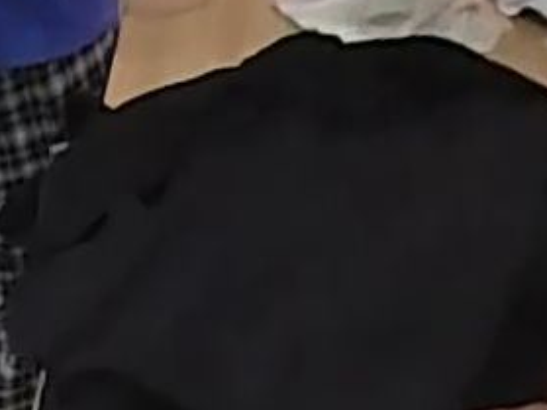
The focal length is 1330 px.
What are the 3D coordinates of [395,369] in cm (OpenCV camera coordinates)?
(5.8, 7.9, 65.2)

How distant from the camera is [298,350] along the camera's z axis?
66.3cm

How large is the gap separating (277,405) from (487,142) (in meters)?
0.222

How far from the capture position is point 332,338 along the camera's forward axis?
66.5 centimetres

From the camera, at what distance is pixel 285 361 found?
2.162ft

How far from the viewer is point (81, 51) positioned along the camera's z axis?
0.939 m

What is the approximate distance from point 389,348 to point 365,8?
1.568ft

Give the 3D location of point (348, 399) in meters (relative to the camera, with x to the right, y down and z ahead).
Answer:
(0.035, 0.093, 0.654)

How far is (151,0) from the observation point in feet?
3.474

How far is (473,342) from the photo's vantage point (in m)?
0.650

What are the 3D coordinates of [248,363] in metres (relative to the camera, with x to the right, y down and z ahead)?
(-0.013, 0.078, 0.665)

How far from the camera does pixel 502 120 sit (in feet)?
2.590

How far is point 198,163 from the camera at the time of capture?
0.787 m

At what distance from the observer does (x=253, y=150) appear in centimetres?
77.7
